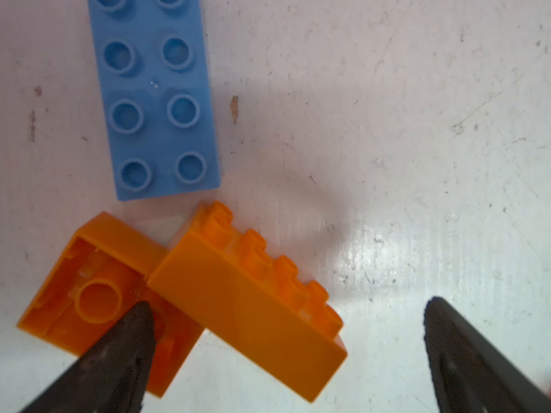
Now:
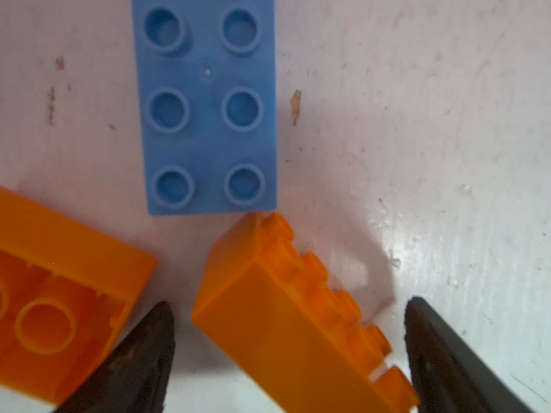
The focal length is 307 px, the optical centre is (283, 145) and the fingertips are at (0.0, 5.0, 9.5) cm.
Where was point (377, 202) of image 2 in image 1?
[309, 179]
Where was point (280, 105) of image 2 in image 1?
[219, 108]
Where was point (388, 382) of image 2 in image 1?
[319, 317]
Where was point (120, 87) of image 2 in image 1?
[89, 105]
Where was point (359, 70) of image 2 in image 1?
[282, 75]
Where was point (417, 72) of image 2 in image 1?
[328, 73]
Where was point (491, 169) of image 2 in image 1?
[397, 144]
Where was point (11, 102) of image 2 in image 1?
out of view
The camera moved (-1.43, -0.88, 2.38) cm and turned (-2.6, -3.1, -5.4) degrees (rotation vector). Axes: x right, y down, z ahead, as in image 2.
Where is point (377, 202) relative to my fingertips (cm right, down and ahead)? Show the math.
Same point in image 1: (309, 179)
Lens distortion: small
With the camera's turn undone = (309, 179) rotated by (2.6, 3.1, 5.4) degrees = (323, 168)
Parallax in x = 323 - 377 = -54 px
Pixels from centre = 323 - 283 = 40 px
Depth = (focal length * move right - pixels from centre * move ahead) / parallax = (307 * (-1.43) - 40 * 2.38) / (-54) = (-439.01 - 95.2) / (-54) = -534.21 / (-54) = 9.9 cm
Right of the camera = (x - centre x) * depth / focal length = (377 - 283) * 9.9 / 307 = 3.0 cm
Down from the camera = (y - centre y) * depth / focal length = (202 - 145) * 9.9 / 307 = 1.8 cm
Offset = (right, down, depth) - fingertips = (3.0, 1.8, 9.9) - (0.0, 5.0, 9.5) = (3.0, -3.2, 0.4) cm
Is that point where the fingertips would close? no
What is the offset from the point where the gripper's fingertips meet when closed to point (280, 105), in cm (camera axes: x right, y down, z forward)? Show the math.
Same point in image 1: (219, 108)
Lens distortion: small
With the camera's turn undone = (219, 108) rotated by (2.6, 3.1, 5.4) degrees = (240, 89)
Parallax in x = 240 - 280 = -40 px
Pixels from centre = 240 - 283 = -43 px
Depth = (focal length * move right - pixels from centre * move ahead) / parallax = (307 * (-1.43) - (-43) * 2.38) / (-40) = (-439.01 - (-102.34)) / (-40) = -336.67 / (-40) = 8.4 cm
Right of the camera = (x - centre x) * depth / focal length = (280 - 283) * 8.4 / 307 = -0.1 cm
Down from the camera = (y - centre y) * depth / focal length = (105 - 145) * 8.4 / 307 = -1.1 cm
Offset = (right, down, depth) - fingertips = (-0.1, -1.1, 8.4) - (0.0, 5.0, 9.5) = (-0.1, -6.1, -1.1) cm
Is that point where the fingertips would close? no
